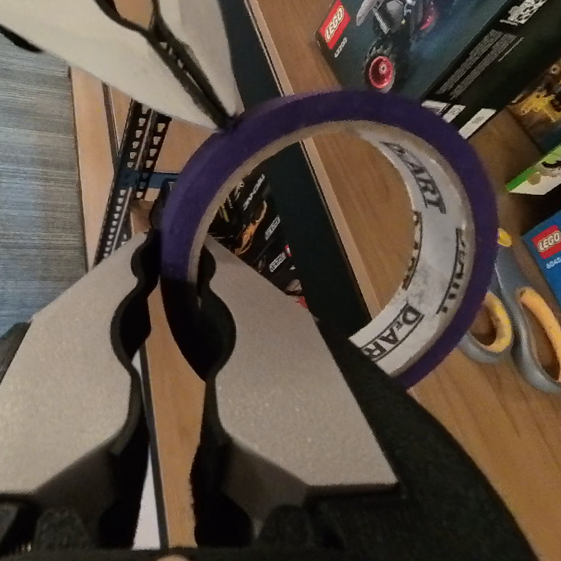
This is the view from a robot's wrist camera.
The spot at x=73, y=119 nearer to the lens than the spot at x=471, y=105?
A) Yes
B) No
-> B
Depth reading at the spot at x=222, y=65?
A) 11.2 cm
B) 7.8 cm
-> A
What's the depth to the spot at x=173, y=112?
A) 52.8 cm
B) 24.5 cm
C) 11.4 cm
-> C
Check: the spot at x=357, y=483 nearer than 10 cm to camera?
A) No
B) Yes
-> B
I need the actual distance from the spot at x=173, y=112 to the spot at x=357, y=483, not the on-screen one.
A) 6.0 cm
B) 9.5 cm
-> B
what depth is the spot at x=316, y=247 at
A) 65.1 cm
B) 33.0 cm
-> B
